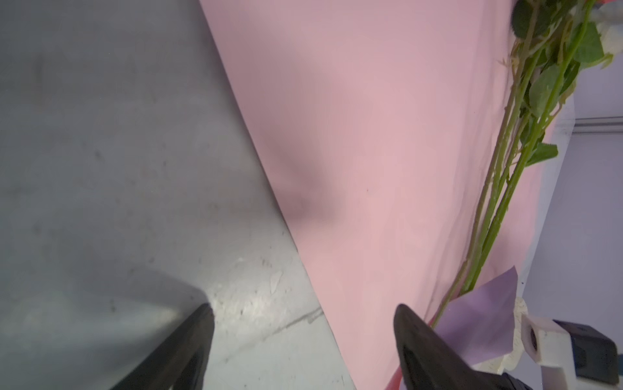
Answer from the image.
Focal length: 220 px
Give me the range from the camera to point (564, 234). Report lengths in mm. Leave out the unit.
574
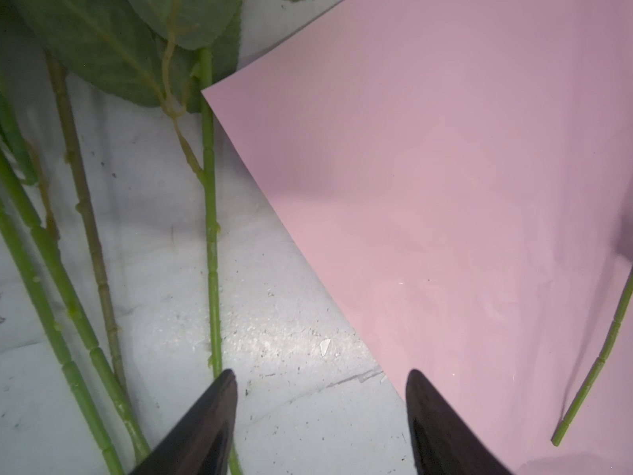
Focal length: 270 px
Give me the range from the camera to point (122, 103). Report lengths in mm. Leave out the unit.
118
